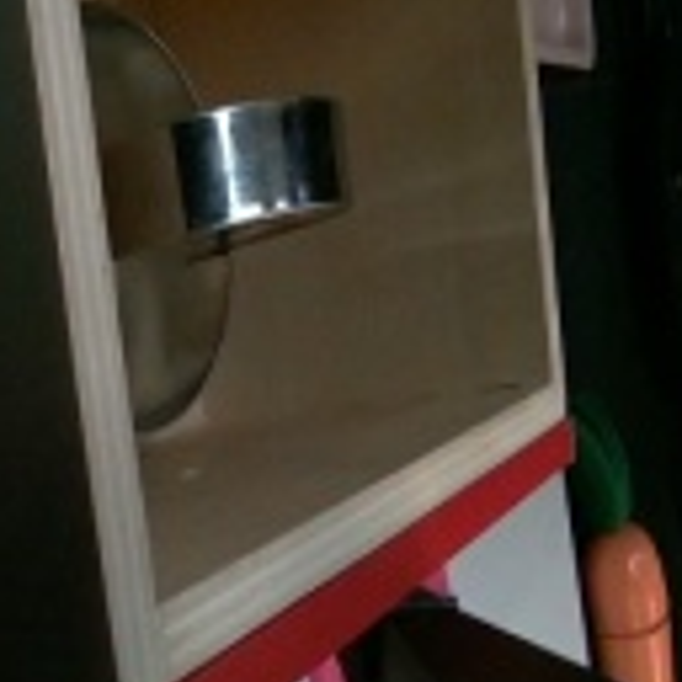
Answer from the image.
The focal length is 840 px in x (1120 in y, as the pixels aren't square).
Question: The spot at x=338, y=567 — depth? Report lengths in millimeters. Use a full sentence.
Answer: Measured from the camera, the spot at x=338, y=567 is 74 millimeters away.

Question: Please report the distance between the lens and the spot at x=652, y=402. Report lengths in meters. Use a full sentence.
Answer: The spot at x=652, y=402 appears at a camera distance of 0.464 meters.

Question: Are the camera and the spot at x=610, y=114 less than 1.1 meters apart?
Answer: yes

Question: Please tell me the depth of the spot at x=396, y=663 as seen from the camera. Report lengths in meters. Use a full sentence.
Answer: In this image, the depth of the spot at x=396, y=663 is roughly 0.112 meters.

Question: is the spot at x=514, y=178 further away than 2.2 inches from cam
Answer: yes

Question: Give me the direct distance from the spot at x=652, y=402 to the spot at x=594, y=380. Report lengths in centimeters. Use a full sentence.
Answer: The estimated distance from the spot at x=594, y=380 to the spot at x=652, y=402 is 9.0 centimeters.

